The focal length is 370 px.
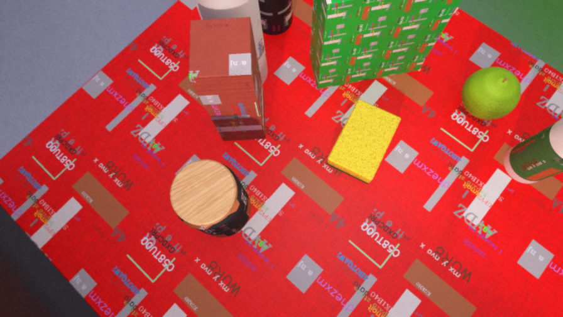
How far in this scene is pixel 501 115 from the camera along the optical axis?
0.542m

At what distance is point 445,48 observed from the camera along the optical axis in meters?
0.624

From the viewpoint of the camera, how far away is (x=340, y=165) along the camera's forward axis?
0.544m

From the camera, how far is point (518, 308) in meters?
0.505

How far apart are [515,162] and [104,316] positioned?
621 mm

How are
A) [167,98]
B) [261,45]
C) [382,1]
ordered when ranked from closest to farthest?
1. [382,1]
2. [261,45]
3. [167,98]

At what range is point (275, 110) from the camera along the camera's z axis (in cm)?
60.2

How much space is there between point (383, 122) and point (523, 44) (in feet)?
4.659

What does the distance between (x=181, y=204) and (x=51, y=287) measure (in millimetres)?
291

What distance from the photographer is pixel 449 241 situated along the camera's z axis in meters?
0.533

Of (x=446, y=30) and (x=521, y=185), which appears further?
(x=446, y=30)

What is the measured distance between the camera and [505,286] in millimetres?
513

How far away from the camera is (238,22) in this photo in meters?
0.414

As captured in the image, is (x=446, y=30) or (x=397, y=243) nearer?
(x=397, y=243)

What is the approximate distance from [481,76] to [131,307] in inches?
23.49

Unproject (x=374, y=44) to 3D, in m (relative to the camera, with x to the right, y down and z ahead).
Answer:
(0.128, -0.157, 0.513)

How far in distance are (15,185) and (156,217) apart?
0.766 ft

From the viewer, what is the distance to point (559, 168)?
1.560 feet

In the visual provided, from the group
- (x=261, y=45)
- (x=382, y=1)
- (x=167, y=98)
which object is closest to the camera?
(x=382, y=1)

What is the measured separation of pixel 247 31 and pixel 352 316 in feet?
1.288

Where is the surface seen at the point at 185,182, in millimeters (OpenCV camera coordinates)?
(-113, 28, 438)

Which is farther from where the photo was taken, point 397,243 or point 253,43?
point 397,243

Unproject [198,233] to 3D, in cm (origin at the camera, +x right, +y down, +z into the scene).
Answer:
(-12.3, 11.0, 55.0)
